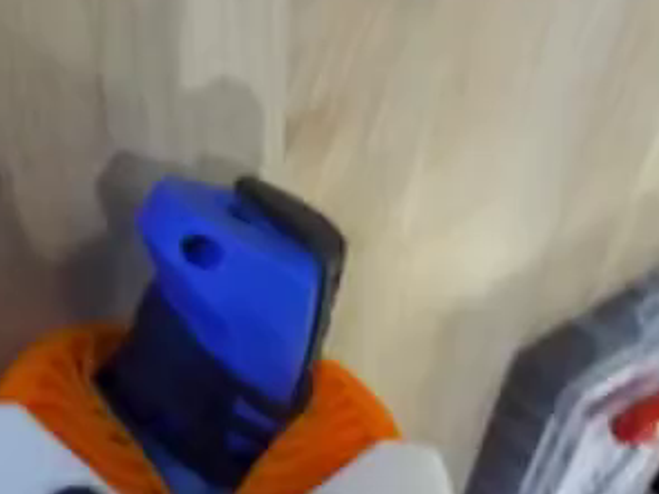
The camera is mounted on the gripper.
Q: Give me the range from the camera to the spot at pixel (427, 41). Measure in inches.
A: 8.2 inches
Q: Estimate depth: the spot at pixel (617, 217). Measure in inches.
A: 14.0 inches
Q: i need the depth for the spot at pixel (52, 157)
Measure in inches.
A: 5.8 inches
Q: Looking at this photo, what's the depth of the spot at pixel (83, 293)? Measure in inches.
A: 6.8 inches
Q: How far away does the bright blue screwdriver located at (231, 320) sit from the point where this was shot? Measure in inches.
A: 6.5 inches
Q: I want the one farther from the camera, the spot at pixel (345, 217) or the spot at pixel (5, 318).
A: the spot at pixel (345, 217)
